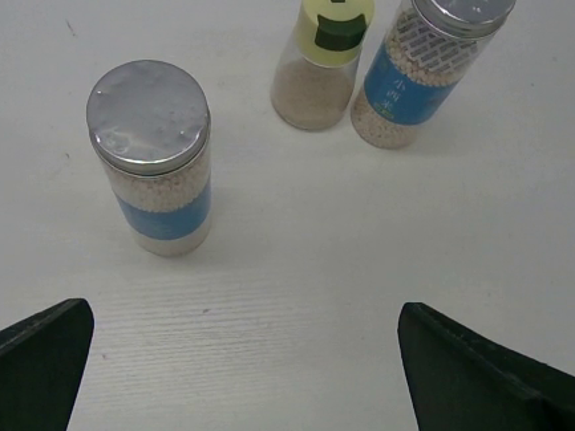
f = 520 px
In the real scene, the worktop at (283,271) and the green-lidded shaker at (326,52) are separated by 15 cm, point to point.
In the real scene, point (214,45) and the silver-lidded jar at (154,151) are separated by 23 cm, point to point.
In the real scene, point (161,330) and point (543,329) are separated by 28 cm, point to point.
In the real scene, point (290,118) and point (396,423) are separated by 24 cm, point to point.
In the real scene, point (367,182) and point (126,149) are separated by 22 cm, point to point.
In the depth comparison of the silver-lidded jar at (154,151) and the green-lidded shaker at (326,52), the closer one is the silver-lidded jar.
